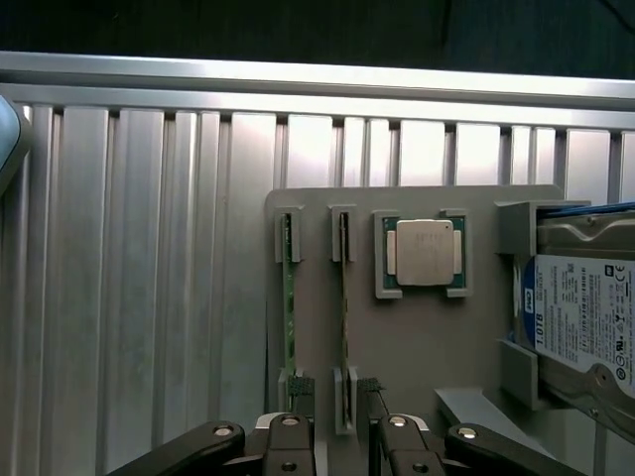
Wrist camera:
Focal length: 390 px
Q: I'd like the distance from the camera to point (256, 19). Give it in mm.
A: Approximately 1137mm.
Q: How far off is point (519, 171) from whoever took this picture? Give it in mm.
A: Approximately 276mm.
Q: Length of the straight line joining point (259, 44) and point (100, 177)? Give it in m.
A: Approximately 1.013m.
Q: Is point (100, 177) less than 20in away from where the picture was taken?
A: Yes.
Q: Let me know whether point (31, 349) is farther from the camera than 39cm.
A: No.
